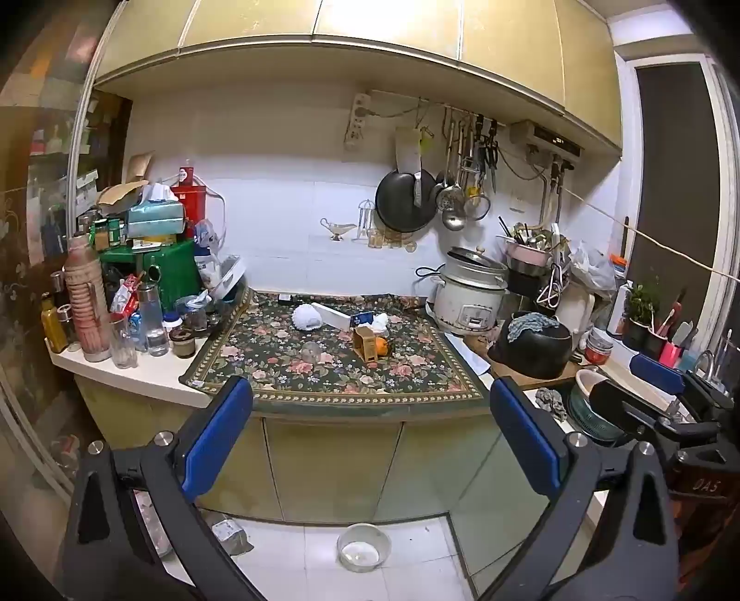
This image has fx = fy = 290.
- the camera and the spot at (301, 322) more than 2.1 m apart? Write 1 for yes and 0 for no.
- 0
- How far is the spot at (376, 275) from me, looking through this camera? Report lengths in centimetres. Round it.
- 109 cm
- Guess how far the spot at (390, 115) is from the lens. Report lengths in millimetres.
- 848 mm
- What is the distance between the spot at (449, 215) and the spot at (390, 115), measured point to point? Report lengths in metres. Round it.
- 0.42 m
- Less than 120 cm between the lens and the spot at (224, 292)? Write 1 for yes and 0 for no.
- 1
